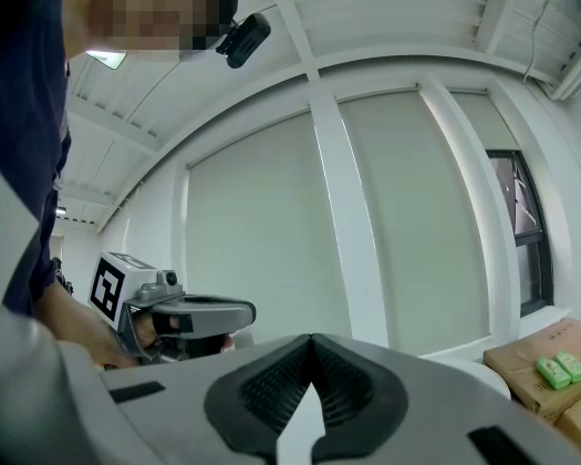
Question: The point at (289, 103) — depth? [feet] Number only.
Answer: 4.2

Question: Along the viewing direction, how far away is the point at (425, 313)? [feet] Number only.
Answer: 2.5

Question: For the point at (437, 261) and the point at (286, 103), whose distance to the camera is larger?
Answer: point at (286, 103)

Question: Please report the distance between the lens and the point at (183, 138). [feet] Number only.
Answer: 5.2

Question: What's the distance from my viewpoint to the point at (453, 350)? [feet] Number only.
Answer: 2.0

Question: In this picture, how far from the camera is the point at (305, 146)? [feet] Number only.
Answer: 4.2

